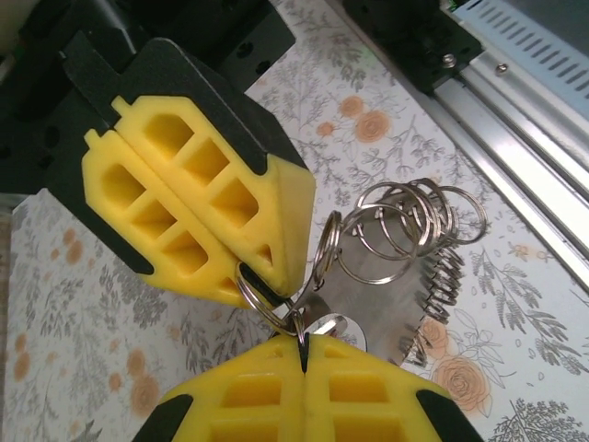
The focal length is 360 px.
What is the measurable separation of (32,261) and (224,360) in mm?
458

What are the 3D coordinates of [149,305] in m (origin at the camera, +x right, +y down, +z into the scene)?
(-0.189, 0.107, 0.456)

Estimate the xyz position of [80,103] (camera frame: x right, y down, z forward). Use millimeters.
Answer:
(-56, -30, 92)

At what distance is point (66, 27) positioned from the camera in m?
0.085

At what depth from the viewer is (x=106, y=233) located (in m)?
0.096

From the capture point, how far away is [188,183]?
3.52 inches

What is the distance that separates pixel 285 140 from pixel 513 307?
256 millimetres

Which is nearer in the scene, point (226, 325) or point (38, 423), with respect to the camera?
point (226, 325)

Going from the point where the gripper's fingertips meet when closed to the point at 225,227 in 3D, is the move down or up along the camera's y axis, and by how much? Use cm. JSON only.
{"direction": "up", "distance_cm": 3.3}

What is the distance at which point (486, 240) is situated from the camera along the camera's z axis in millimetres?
302

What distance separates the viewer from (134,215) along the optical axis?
0.093m

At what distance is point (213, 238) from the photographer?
0.093m

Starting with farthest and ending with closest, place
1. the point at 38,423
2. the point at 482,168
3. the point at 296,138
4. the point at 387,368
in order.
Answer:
the point at 38,423 → the point at 296,138 → the point at 482,168 → the point at 387,368

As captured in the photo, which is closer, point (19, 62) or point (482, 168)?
point (19, 62)

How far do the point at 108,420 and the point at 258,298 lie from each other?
449 mm

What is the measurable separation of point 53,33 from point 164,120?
3.4cm

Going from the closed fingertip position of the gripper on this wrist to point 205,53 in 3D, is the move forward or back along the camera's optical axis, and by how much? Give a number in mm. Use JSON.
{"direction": "forward", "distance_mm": 28}

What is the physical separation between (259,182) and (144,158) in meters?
0.030

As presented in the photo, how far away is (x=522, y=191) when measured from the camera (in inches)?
11.96

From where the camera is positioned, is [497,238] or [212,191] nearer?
[212,191]

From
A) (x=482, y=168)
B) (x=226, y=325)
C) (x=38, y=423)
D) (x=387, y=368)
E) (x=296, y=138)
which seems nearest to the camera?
(x=387, y=368)

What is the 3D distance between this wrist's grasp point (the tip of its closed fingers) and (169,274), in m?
0.042

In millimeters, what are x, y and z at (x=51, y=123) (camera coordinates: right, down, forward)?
(-66, -26, 96)

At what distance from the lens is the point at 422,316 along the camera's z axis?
0.301m

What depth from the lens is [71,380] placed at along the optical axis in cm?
47.6

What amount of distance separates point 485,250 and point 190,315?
0.319m

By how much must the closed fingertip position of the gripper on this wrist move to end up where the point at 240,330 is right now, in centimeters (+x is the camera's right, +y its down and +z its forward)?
(-6.3, 8.2, 28.9)
